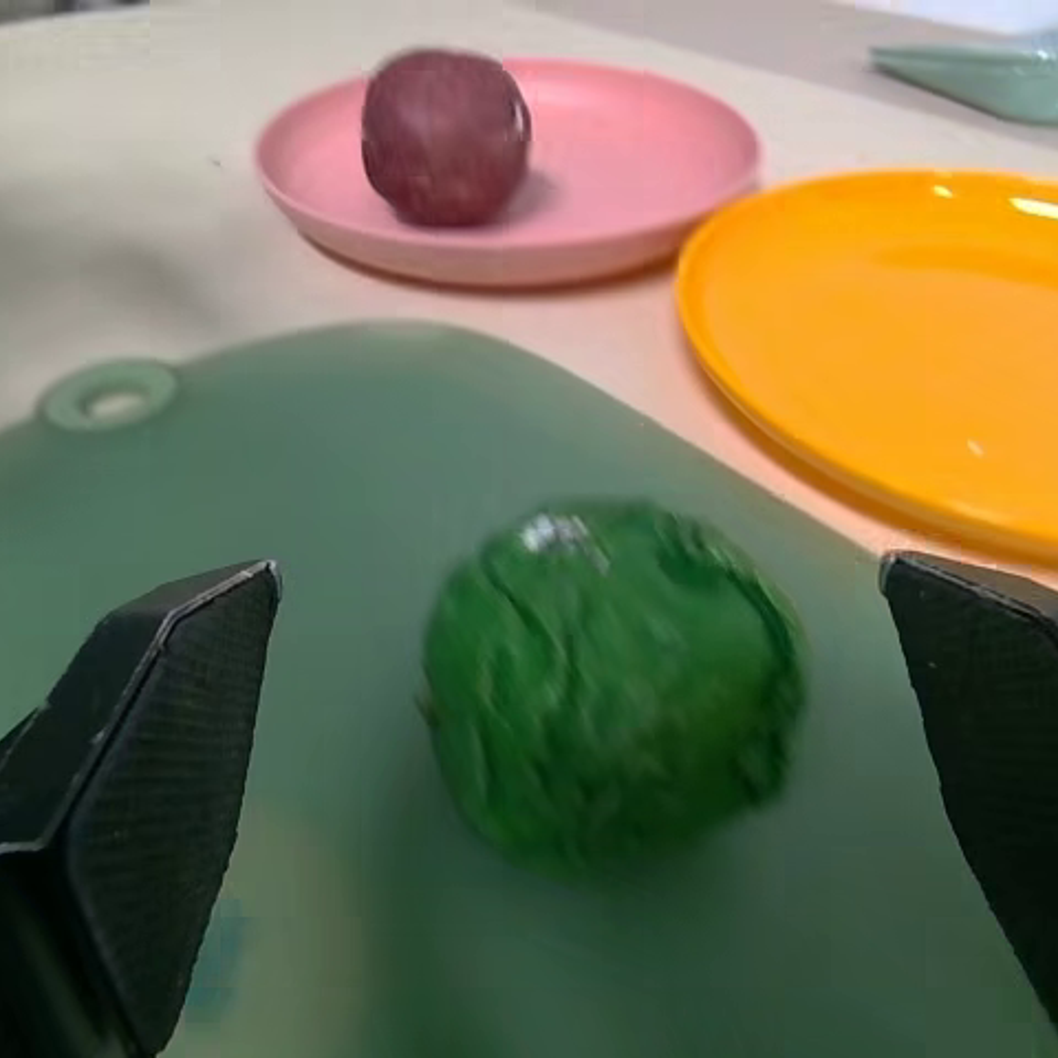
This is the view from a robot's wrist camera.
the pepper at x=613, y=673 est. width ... 5.5 centimetres
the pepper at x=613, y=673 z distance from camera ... 11.5 centimetres
